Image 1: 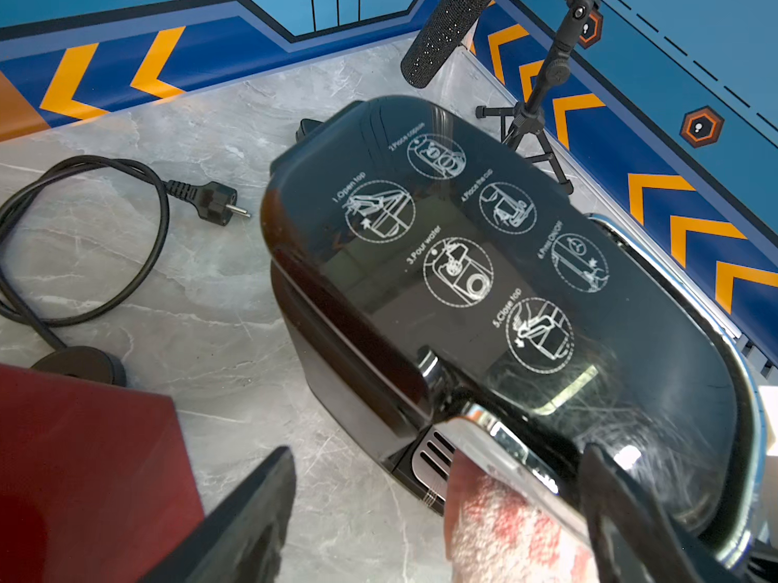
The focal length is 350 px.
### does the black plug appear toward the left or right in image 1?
left

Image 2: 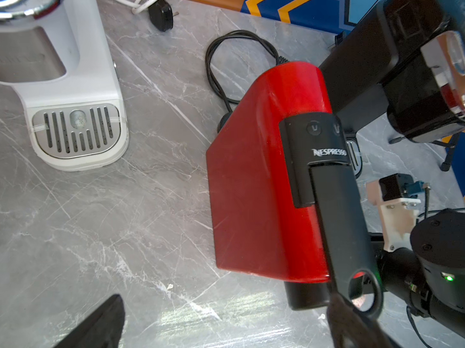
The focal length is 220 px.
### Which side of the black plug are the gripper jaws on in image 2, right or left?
right

